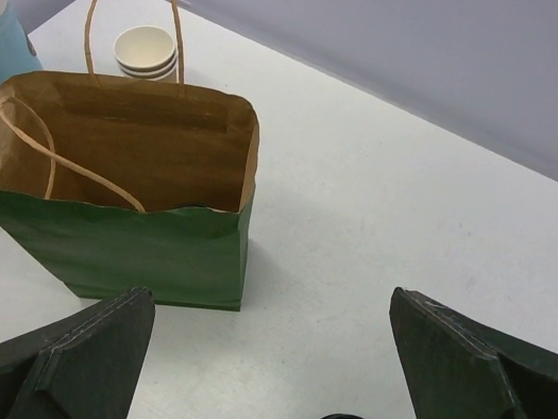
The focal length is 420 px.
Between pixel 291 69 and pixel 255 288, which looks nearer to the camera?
pixel 255 288

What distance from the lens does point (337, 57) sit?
764 mm

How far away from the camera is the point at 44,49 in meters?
0.751

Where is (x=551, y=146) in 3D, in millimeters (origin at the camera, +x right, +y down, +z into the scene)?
(438, -102, 677)

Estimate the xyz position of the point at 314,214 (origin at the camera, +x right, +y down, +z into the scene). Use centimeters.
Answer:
(5.1, 0.7, 61.6)

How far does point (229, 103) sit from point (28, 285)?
0.379 meters

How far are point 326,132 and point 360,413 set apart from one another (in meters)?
0.423

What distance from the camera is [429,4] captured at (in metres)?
0.610

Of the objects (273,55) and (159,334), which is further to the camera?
(273,55)

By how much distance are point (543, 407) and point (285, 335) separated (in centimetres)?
47.9

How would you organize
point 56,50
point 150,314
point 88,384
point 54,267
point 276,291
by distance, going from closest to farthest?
point 88,384 → point 150,314 → point 54,267 → point 276,291 → point 56,50

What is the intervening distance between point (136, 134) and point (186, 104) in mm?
78

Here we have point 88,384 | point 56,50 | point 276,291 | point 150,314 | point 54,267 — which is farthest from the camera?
point 56,50

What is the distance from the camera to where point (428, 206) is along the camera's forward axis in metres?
0.638

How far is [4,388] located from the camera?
0.063 m

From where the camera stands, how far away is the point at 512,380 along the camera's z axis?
0.230 ft

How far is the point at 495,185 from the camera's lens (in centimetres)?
66.8

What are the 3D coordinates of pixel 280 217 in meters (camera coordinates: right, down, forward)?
(0.001, 0.012, 0.608)

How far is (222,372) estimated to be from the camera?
1.625 feet

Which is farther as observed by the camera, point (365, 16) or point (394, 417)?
point (365, 16)

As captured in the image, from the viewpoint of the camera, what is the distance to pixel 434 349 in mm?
103

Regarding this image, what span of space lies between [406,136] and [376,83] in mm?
122

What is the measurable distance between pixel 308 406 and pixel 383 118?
47.7cm
